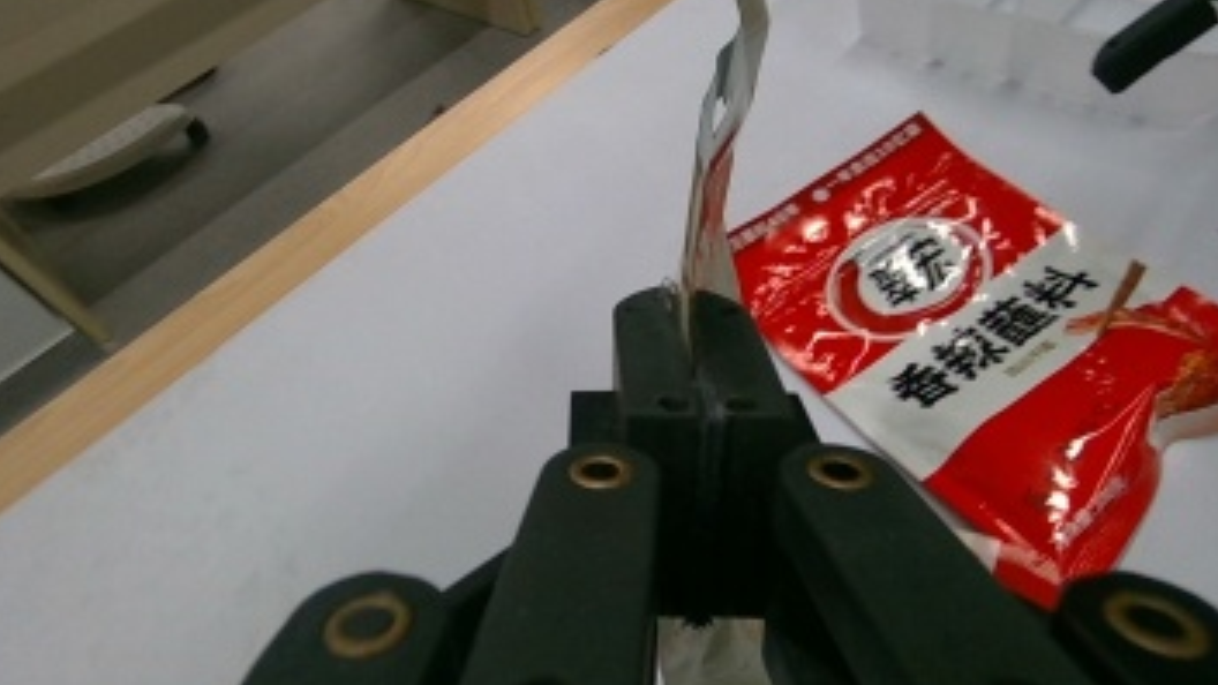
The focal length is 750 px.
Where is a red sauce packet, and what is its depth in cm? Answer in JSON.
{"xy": [925, 288], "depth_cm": 37.0}
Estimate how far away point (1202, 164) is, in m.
0.394
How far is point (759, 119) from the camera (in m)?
0.490
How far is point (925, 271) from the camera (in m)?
0.376
